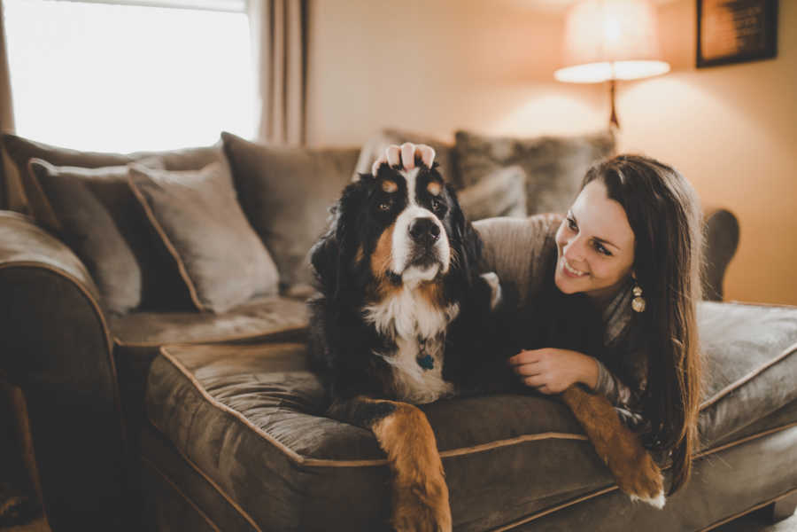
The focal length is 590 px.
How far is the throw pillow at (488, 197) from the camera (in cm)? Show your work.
Endpoints: (458, 193), (526, 193)
Physical size ≈ 30.4 cm
Size in pixels = 526 - 458 = 68 px
Distance = focal length * physical size / size in pixels = 590 * 30.4 / 68 = 263.8 cm
